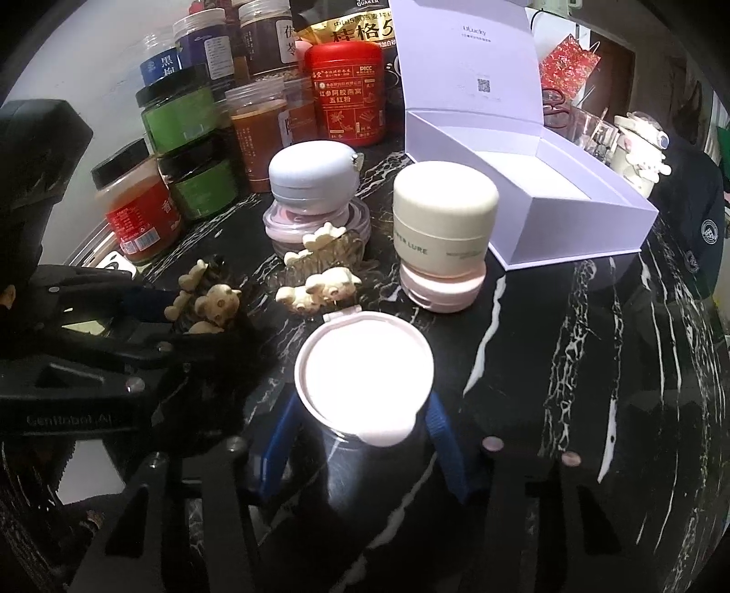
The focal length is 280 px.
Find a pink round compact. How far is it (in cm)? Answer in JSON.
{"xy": [439, 295], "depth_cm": 14.2}
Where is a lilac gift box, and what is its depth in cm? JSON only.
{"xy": [472, 95], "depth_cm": 25.2}
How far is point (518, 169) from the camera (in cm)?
28.0
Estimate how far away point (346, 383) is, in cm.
11.7
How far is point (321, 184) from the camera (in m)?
0.13
